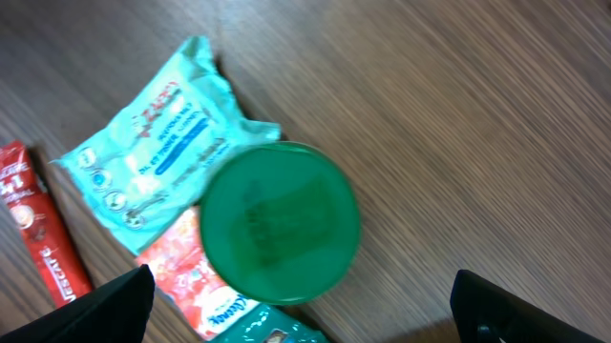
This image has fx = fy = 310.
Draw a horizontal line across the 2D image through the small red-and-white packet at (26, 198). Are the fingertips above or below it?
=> below
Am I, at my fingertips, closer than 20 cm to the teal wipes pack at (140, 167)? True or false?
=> true
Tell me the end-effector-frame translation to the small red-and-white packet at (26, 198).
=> left by 18.7 cm, down by 3.2 cm and forward by 10.7 cm
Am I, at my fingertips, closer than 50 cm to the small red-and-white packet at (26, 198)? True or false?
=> true
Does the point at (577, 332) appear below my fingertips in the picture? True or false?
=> true
